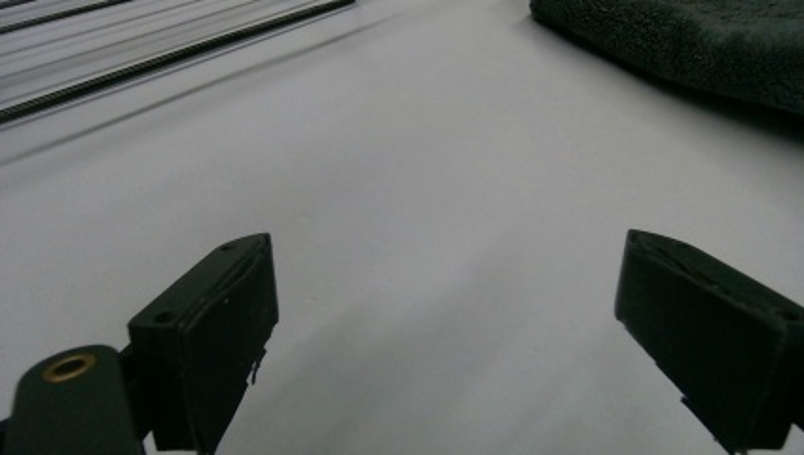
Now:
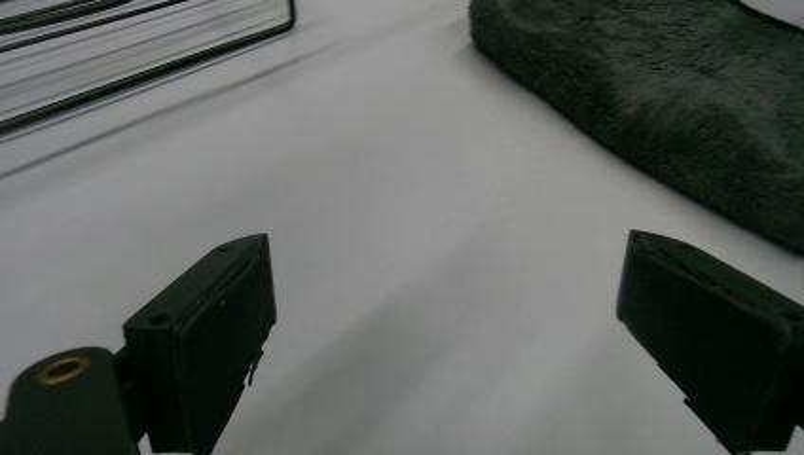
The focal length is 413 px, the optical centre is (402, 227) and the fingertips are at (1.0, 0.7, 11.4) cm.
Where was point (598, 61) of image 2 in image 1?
[673, 6]
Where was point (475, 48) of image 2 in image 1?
[535, 20]
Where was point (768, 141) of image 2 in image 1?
out of view
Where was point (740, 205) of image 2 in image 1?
out of view
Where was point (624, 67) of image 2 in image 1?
[701, 11]
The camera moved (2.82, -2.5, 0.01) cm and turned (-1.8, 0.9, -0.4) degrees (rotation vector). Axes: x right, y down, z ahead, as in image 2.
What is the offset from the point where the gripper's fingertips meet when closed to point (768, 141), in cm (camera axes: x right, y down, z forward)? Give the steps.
In image 1: out of view, so can't triangulate
Depth by eye ≈ 17.7 cm
Right of the camera ≈ 15.9 cm
Down from the camera ≈ -3.8 cm
From the fingertips = (right, down, depth) - fingertips = (15.9, -3.8, 17.7) - (1.0, 0.7, 11.4) = (14.9, -4.5, 6.3) cm
Between the fingers? no
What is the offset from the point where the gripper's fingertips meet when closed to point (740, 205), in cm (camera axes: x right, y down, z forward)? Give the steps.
In image 1: out of view, so can't triangulate
Depth by eye ≈ 17.6 cm
Right of the camera ≈ 14.6 cm
Down from the camera ≈ -1.0 cm
From the fingertips = (right, down, depth) - fingertips = (14.6, -1.0, 17.6) - (1.0, 0.7, 11.4) = (13.6, -1.7, 6.2) cm
Between the fingers? no
